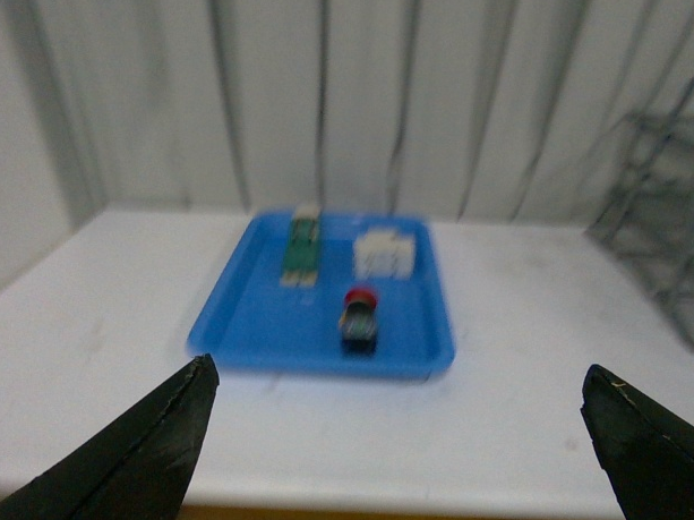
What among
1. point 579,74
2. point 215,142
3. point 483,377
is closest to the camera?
point 483,377

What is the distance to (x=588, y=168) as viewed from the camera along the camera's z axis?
26.53 inches

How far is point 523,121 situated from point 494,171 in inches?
3.21

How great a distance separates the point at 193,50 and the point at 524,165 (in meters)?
0.502

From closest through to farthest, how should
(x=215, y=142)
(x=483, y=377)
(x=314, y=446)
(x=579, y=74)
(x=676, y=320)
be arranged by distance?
1. (x=314, y=446)
2. (x=483, y=377)
3. (x=676, y=320)
4. (x=579, y=74)
5. (x=215, y=142)

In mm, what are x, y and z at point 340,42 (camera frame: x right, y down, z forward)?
(-9, -284, 591)

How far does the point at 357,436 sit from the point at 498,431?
0.408ft

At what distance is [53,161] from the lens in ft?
2.144

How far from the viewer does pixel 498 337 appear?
499mm

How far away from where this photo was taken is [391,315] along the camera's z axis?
0.523m

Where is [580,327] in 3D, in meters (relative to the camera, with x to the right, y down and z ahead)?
(0.268, 0.078, 0.514)

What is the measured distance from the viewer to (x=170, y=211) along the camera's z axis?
75.6cm

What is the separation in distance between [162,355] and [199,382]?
0.417 m

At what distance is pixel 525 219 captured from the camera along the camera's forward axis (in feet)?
2.390

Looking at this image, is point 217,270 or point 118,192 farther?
point 118,192

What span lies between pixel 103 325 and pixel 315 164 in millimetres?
367

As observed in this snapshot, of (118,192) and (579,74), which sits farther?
(118,192)

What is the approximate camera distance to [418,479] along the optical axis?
1.156 feet

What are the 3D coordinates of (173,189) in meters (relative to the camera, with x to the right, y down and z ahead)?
(-0.281, -0.114, 0.736)

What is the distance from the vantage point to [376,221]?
67.5 cm

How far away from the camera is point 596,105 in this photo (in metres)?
0.620

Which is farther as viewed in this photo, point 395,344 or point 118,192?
point 118,192

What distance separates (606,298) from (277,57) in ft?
1.738
